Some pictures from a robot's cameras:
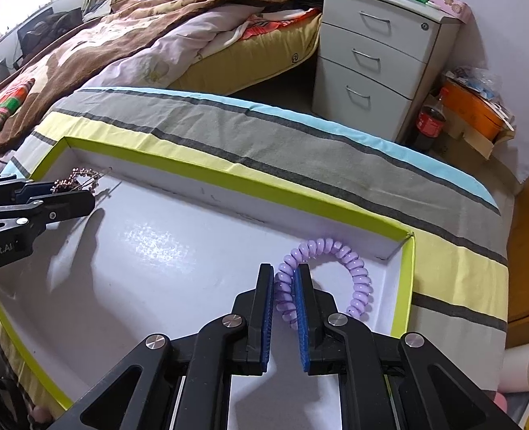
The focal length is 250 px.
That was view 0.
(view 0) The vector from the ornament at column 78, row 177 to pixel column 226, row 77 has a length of 23.3 inches.
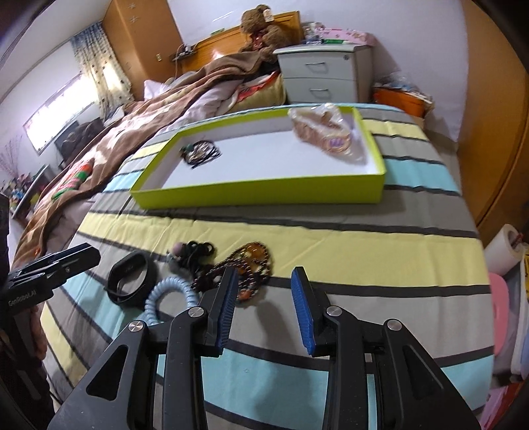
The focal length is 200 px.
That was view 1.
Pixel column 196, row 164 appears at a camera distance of 10.4 inches.
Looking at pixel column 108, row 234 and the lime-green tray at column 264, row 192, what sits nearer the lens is the lime-green tray at column 264, row 192.
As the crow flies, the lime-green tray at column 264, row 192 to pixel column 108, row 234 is 9.1 inches.
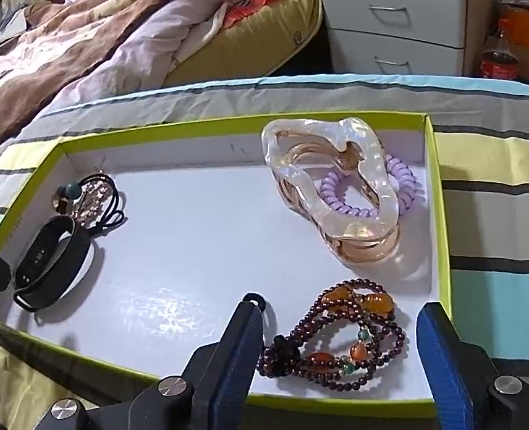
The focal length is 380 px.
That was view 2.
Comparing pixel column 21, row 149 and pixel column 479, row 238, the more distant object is pixel column 21, row 149.
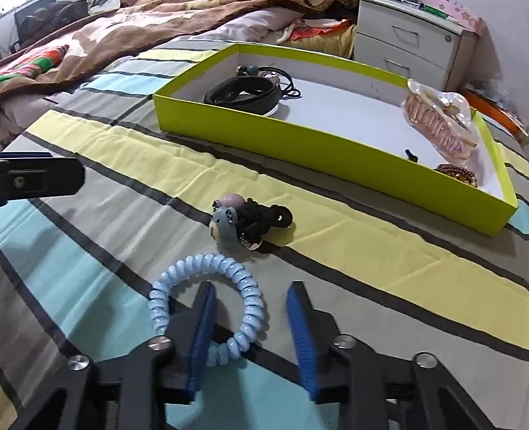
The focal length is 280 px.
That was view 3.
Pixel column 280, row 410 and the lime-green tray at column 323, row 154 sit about 5.5 inches from each other.
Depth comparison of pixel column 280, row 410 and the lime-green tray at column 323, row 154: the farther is the lime-green tray at column 323, row 154.
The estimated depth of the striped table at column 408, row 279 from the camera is 5.1 inches.
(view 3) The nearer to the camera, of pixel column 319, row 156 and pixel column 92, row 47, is pixel column 319, row 156.
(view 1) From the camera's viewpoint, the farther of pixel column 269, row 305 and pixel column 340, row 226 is pixel column 340, row 226.
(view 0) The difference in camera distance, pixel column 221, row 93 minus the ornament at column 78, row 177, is 19.4 inches.
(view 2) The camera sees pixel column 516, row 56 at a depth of 30.3 inches.
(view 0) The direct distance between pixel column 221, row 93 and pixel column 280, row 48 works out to 9.8 inches.
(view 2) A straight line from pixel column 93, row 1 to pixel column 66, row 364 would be 55.8 inches long.
